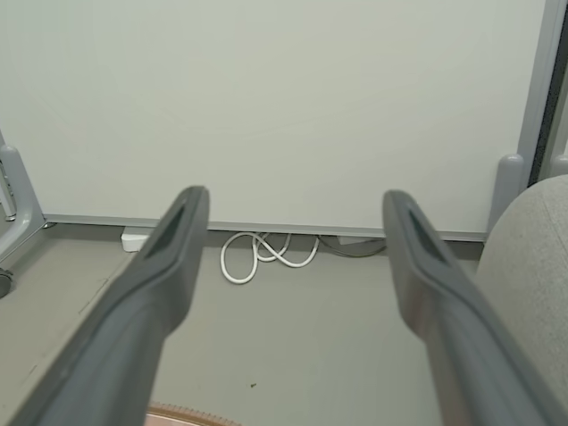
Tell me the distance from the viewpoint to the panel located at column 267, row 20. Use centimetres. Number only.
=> 66.1
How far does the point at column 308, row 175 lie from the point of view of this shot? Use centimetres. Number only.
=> 80.1
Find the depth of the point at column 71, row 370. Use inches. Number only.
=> 2.6
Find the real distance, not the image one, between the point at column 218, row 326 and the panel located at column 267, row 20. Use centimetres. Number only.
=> 51.3
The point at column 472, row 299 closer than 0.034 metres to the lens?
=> no
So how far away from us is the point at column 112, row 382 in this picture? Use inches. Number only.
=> 2.6
